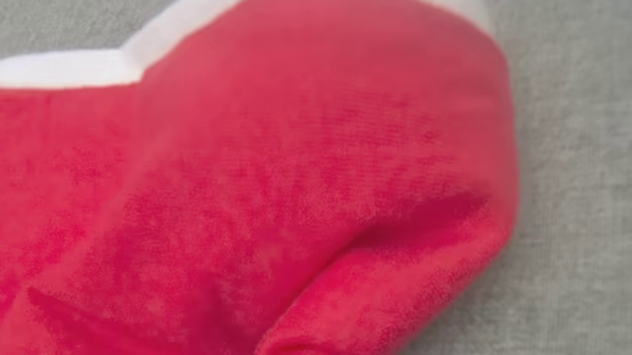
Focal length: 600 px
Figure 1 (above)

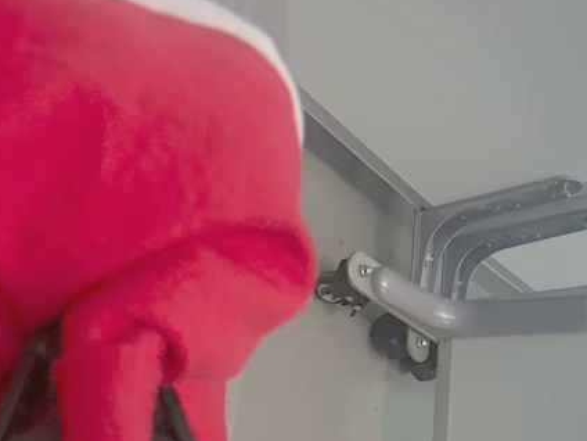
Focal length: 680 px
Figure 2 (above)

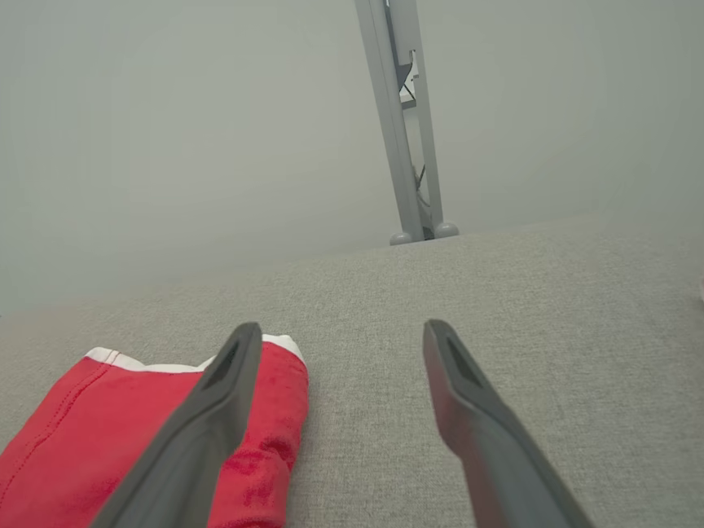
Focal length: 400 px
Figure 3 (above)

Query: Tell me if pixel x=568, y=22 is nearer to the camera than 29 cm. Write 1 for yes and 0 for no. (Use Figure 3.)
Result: 0
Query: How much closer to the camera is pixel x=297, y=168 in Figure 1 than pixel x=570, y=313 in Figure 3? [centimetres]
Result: 16.2
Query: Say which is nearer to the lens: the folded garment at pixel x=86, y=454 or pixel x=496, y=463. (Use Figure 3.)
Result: pixel x=496, y=463
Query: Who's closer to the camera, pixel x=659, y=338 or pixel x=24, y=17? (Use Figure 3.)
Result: pixel x=659, y=338
